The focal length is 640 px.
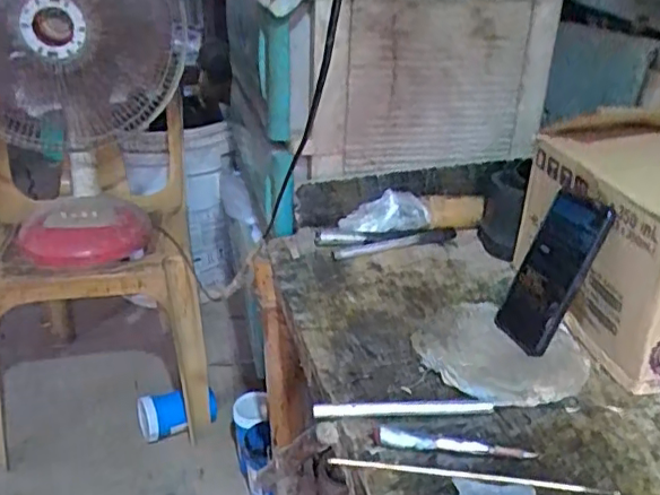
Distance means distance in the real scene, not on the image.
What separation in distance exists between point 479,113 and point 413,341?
436mm

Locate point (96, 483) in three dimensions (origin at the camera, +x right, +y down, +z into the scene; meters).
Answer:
(-0.434, 0.438, 1.198)

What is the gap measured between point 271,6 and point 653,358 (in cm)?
60.2

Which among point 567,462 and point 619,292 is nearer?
point 567,462

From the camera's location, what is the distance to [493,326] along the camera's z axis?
71.1 centimetres

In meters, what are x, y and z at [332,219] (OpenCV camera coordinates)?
(0.004, -0.041, 0.951)

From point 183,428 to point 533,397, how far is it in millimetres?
871

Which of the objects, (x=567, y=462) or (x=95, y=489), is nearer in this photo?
(x=567, y=462)

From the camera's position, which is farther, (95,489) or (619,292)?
(95,489)

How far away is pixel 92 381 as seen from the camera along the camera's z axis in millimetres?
1503

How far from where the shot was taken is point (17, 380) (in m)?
1.53

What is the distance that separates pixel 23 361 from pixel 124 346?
0.881 ft

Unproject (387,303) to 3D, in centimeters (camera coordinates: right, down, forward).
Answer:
(6.8, 6.6, 76.3)

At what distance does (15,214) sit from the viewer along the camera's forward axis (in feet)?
4.33

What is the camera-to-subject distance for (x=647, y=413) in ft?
1.96

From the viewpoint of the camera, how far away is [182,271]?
1174 mm

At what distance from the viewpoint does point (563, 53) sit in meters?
1.17

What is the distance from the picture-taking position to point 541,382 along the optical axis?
61.8cm

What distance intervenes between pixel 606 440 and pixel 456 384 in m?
0.14

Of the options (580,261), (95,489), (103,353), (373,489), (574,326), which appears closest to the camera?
(373,489)

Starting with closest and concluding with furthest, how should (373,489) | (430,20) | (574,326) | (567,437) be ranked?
1. (373,489)
2. (567,437)
3. (574,326)
4. (430,20)

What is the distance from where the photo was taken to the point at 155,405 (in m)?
1.29

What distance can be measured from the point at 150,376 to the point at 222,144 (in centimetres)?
62.3
